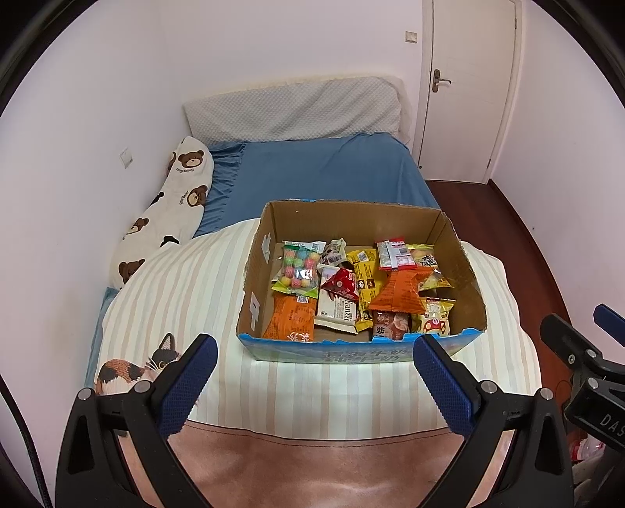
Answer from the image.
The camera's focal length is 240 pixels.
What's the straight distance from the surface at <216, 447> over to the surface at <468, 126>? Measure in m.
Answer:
2.353 meters
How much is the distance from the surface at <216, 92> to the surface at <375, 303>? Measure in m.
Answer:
1.757 meters
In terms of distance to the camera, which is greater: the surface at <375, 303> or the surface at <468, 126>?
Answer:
the surface at <468, 126>
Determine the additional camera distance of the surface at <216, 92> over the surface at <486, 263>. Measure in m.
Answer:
0.795 meters
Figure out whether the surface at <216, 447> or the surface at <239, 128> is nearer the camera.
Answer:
the surface at <216, 447>
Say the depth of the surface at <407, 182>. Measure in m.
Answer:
1.146 meters
